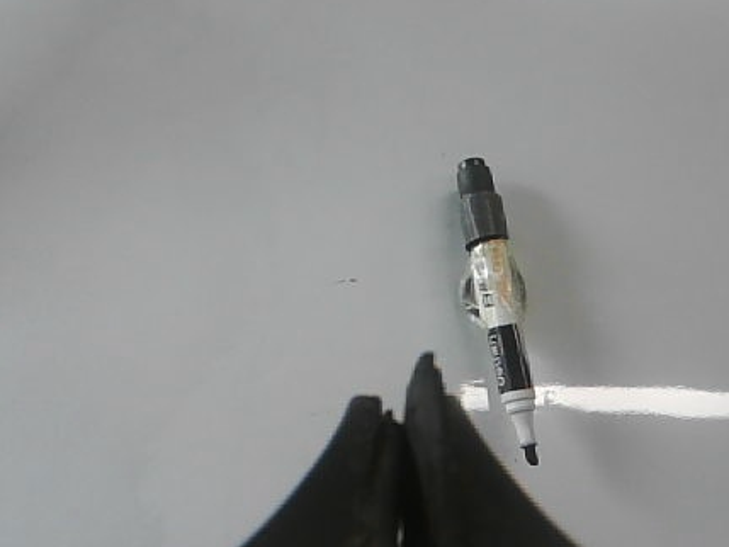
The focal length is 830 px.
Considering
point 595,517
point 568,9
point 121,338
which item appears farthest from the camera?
point 568,9

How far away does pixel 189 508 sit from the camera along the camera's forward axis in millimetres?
368

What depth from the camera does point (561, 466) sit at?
14.39 inches

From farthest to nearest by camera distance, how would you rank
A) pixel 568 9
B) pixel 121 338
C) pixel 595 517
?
1. pixel 568 9
2. pixel 121 338
3. pixel 595 517

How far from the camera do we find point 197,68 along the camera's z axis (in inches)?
16.28

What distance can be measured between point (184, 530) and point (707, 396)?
0.238 m

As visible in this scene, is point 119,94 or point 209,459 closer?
point 209,459

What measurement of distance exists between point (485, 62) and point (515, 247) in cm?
9.6

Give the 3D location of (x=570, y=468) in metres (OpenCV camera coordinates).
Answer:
(0.091, 0.086, 0.365)

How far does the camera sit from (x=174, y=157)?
0.404 meters

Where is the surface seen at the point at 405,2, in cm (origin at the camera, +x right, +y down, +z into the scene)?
(2.1, -13.6, 41.8)

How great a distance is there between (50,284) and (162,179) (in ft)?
0.229

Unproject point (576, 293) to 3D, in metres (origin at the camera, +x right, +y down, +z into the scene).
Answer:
(0.099, 0.009, 0.382)

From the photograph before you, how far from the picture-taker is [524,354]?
352mm

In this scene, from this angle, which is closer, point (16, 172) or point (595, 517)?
point (595, 517)

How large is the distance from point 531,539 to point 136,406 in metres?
0.321

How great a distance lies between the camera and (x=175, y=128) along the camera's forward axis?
40.7 cm

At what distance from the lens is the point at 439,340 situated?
380mm

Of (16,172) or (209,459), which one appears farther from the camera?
(16,172)

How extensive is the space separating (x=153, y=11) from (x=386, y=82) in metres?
0.121

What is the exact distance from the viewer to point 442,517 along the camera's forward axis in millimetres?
86

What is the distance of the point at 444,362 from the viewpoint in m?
0.378

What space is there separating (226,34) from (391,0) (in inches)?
3.30
